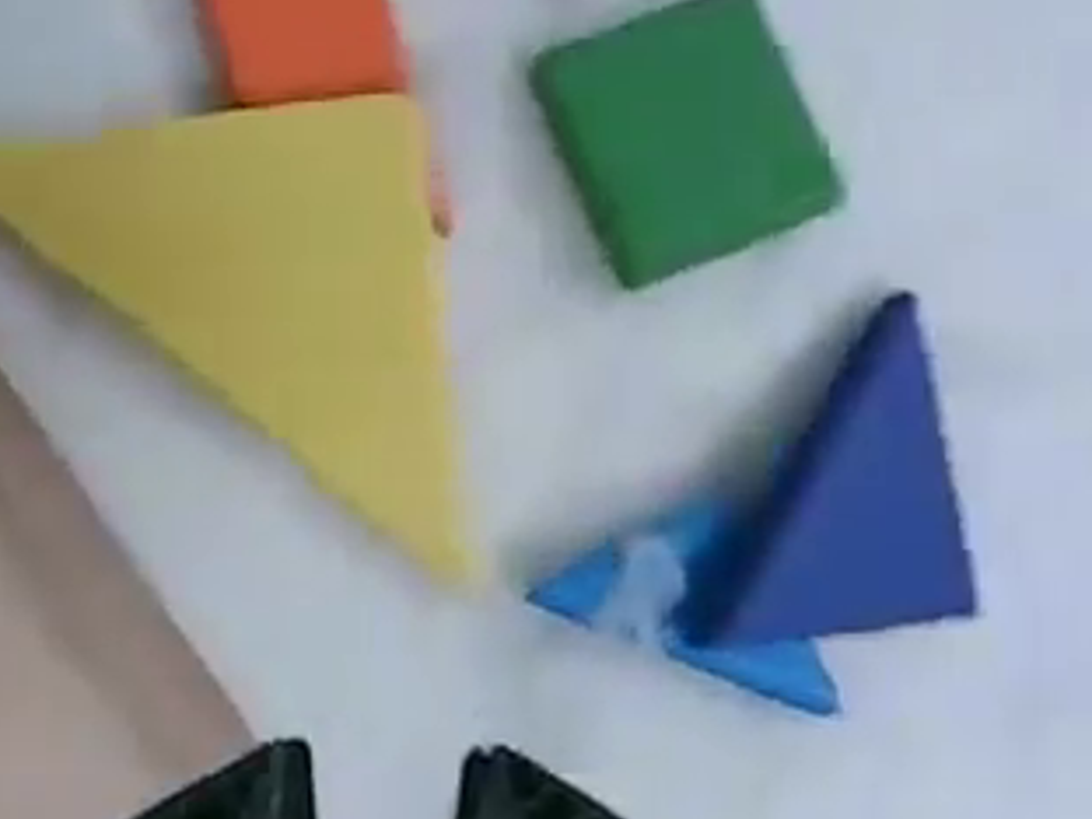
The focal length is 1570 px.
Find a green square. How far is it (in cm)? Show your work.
Pixel: (687, 131)
Opposite edges: (634, 16), (738, 254)
Size in the image = sqrt((738 - 634)^2 + (254 - 16)^2) = 260 px
True size ≈ 3.7 cm
Depth = focal length * true size / size in the image = 1570 * 3.7 / 260 = 22.3 cm
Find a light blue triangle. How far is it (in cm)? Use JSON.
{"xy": [663, 603], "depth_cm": 22.4}
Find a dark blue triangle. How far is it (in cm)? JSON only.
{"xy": [855, 498], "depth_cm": 21.9}
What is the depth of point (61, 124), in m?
0.222
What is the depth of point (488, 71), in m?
0.231
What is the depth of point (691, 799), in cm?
22.5
